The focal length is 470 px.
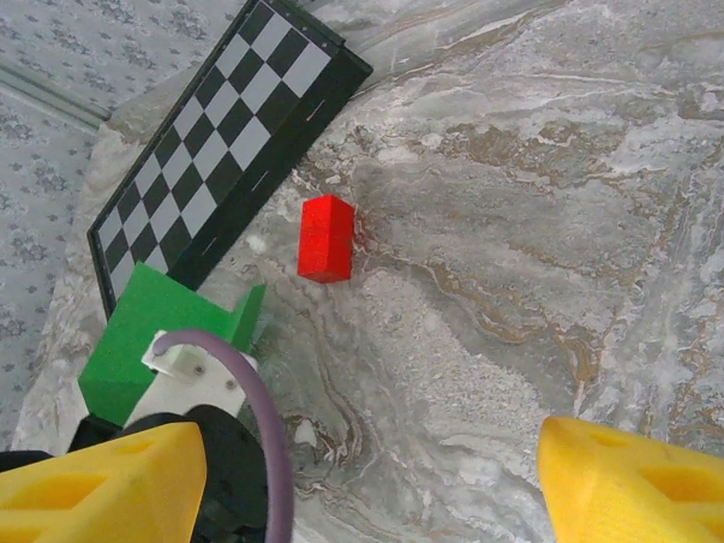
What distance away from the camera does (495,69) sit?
32.9 centimetres

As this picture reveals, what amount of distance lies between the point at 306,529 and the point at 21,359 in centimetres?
57.0

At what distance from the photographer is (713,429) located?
209 millimetres

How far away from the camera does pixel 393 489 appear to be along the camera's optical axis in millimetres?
292

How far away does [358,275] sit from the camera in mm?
354

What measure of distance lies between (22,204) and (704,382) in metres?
0.82

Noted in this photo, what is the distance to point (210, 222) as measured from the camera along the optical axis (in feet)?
1.39

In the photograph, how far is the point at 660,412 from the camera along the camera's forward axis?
0.727ft

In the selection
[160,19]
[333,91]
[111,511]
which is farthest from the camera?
[160,19]

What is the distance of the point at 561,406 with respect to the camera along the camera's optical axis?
9.78 inches

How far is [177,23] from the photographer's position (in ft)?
1.86

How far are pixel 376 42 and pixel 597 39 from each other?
189 millimetres

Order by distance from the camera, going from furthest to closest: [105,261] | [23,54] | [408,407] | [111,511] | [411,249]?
[23,54] → [105,261] → [411,249] → [408,407] → [111,511]

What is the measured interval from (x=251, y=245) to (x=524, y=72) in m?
0.27

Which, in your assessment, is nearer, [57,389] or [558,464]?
[558,464]

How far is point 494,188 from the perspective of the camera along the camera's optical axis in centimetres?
30.6

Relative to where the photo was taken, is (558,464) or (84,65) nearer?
(558,464)

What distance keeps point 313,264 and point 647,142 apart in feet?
0.73

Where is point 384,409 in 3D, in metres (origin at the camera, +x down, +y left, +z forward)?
(0.091, -0.015, 0.311)

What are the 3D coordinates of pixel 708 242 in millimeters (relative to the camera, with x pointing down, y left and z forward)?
(-15, -172, 228)

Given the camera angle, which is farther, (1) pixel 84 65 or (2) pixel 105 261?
(1) pixel 84 65

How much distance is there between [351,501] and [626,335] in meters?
0.20

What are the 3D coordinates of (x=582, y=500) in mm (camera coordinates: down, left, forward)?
(37, -36, 76)
